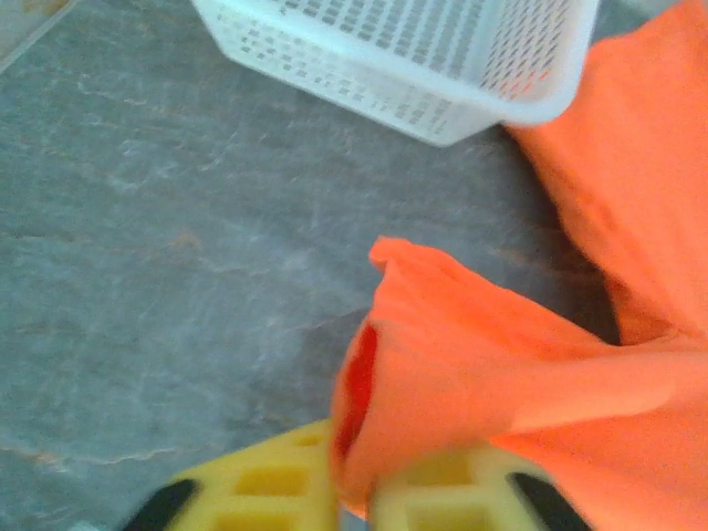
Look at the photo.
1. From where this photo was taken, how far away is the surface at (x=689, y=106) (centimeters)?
36.4 centimeters
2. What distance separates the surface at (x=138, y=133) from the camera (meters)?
0.303 meters
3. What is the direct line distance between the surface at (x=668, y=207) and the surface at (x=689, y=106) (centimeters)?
10.7 centimeters
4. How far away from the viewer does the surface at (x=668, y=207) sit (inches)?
12.9 inches
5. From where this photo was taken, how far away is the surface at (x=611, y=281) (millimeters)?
314 millimeters
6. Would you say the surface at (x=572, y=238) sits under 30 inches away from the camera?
Yes
